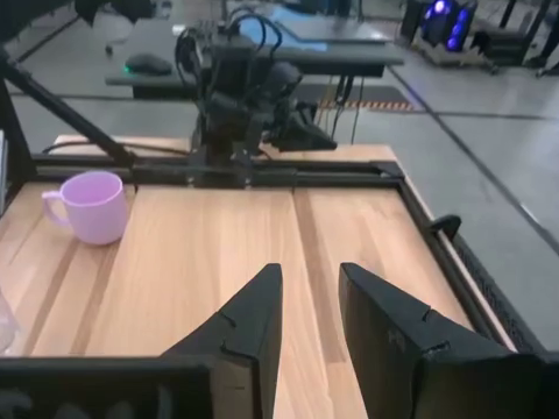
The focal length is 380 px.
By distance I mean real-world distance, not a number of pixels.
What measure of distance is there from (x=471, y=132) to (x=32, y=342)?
3.304 meters

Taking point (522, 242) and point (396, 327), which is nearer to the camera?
point (396, 327)

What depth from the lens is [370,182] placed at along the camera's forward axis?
0.778 metres

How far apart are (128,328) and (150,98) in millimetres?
658

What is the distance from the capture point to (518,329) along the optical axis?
538 mm

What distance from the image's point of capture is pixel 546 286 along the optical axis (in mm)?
1832

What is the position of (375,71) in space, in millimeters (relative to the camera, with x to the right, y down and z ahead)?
(267, -384, 1058)

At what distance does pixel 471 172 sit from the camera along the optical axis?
2592mm

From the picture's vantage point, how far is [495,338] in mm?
509

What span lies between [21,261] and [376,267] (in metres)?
0.529

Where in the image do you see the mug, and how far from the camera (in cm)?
(92, 207), 52.6 cm

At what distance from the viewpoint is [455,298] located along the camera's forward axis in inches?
22.51

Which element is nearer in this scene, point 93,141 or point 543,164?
point 93,141

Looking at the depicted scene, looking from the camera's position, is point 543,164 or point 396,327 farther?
point 543,164

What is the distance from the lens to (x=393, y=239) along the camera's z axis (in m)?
0.662

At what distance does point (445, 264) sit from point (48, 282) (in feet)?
1.953

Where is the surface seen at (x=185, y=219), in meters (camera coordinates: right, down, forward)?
(-0.159, 0.017, 0.640)

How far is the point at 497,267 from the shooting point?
6.244 feet
